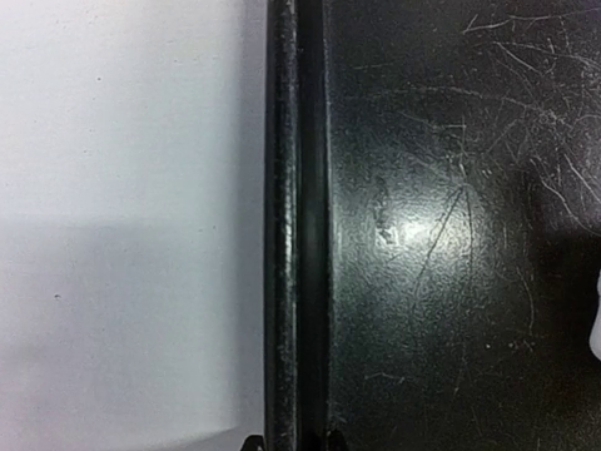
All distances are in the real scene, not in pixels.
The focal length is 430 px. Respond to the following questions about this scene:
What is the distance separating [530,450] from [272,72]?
0.12 meters

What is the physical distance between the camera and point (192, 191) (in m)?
0.10

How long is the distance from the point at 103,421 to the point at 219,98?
9.0 cm

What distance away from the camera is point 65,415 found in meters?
0.09

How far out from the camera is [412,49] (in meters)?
0.10

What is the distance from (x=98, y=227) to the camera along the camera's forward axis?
100 mm

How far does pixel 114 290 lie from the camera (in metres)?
0.10

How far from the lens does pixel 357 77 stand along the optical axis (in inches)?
4.01

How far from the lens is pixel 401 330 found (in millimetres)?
95

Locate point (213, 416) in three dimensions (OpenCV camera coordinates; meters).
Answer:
(-0.022, 0.047, 0.097)

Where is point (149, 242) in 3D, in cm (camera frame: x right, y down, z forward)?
(-3.7, 0.4, 10.1)

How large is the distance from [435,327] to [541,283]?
0.03 metres

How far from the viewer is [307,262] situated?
9.3 centimetres

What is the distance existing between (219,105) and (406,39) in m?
0.05

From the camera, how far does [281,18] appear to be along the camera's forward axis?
0.09 meters

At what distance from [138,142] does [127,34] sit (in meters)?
0.03

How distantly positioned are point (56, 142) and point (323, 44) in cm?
7.6

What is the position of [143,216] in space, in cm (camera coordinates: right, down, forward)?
(-3.9, -0.2, 10.1)
